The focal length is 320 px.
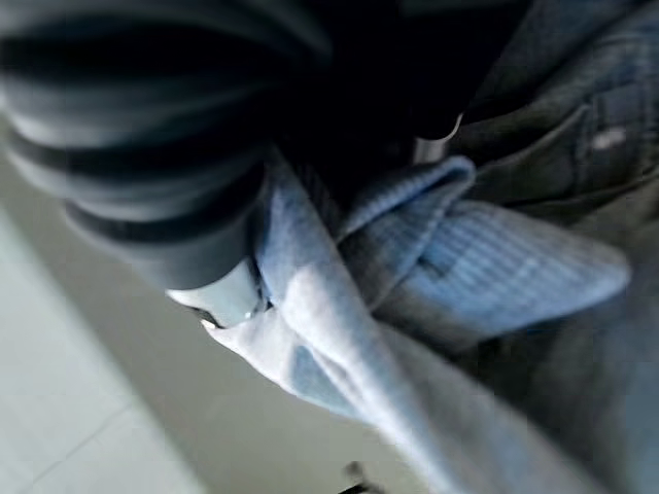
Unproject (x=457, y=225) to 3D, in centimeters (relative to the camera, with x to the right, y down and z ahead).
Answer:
(3.7, -1.0, 8.4)

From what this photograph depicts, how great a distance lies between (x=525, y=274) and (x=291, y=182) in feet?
0.20

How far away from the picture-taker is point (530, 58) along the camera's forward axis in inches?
5.22

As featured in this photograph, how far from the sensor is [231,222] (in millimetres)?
76

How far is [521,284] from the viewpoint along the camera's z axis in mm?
79

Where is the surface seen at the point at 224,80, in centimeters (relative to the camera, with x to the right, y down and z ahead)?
(-1.5, -3.1, 5.6)

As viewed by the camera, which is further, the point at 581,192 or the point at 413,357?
the point at 581,192

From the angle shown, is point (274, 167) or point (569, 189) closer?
point (274, 167)

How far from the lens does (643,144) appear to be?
12.0 centimetres

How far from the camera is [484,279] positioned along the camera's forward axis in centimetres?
8.2

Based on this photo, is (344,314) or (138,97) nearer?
(138,97)

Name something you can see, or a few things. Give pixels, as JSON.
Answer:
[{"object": "fabric", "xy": [432, 257]}]

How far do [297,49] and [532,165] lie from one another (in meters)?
0.11

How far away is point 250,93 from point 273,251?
3.9cm

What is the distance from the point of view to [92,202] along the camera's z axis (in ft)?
0.22

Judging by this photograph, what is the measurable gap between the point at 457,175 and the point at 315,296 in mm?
50

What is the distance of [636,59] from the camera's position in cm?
11.6

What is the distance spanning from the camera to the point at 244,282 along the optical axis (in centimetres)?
9.7
